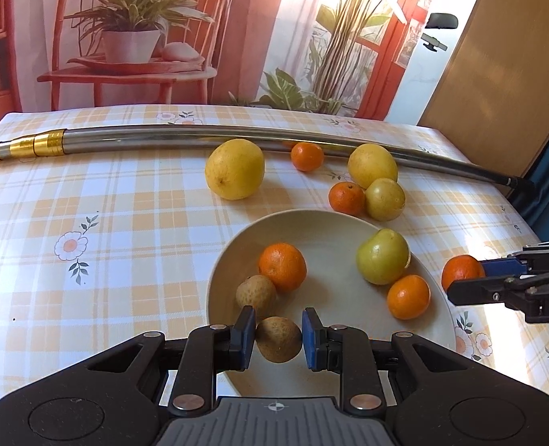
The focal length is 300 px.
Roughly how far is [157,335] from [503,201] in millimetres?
636

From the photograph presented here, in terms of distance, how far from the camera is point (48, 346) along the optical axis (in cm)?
14.8

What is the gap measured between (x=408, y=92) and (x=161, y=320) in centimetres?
129.6

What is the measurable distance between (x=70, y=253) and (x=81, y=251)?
1.1cm

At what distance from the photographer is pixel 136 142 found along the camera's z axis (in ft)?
0.985

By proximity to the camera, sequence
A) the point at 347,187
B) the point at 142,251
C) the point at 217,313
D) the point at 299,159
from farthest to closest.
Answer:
1. the point at 299,159
2. the point at 347,187
3. the point at 142,251
4. the point at 217,313

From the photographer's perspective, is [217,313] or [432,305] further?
[432,305]

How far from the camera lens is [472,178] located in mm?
488

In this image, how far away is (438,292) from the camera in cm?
23.1

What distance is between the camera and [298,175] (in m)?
0.345

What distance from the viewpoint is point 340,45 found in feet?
2.130

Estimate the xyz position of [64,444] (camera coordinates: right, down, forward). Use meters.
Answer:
(-0.041, 0.042, 0.035)

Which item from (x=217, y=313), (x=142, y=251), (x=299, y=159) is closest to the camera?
(x=217, y=313)

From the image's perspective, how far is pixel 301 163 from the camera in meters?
0.337

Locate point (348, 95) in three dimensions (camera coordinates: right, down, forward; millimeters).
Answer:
(201, -349, 755)

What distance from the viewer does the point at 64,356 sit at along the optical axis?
0.148m

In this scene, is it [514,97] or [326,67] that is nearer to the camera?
[514,97]

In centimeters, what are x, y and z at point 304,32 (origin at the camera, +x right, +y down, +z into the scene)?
(7.1, -45.9, 61.7)

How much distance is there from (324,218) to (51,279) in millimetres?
235

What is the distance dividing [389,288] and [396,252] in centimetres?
4.2

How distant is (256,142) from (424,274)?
0.230 metres

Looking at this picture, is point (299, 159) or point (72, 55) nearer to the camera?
point (299, 159)

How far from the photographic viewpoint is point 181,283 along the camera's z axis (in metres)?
0.213
